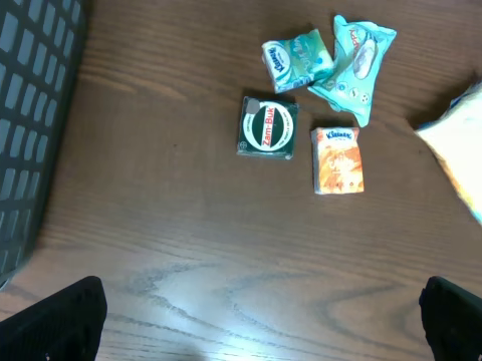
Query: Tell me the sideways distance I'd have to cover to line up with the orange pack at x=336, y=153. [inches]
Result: 3.3 inches to the right
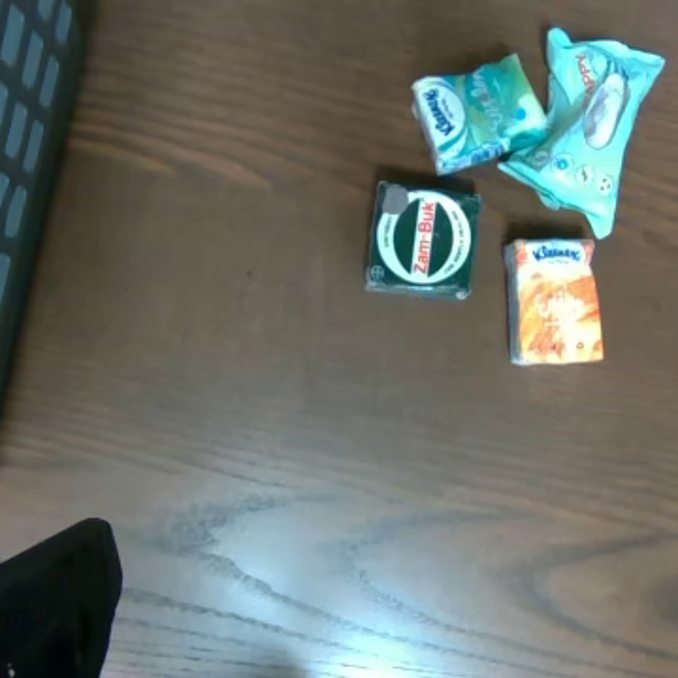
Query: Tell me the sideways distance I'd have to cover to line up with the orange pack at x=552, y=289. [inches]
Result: 3.3 inches to the right
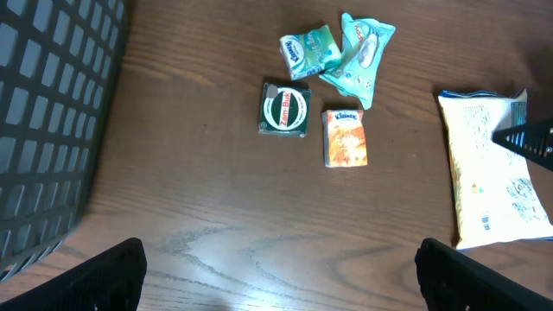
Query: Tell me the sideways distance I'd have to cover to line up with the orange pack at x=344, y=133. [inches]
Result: 3.3 inches to the right
